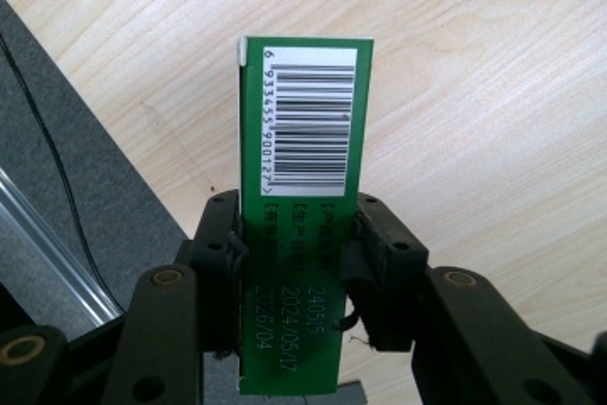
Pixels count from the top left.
Can I get the width of the white barcode label seen at (307, 73), in mm? Answer in JSON. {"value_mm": 20}
How long is the white barcode label seen at (307, 73) from one end to the other, in mm? Answer in JSON. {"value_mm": 33}
Checking: how far is the white barcode label seen at (307, 73) from my camera right now, in mm? Answer in JSON. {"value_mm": 80}
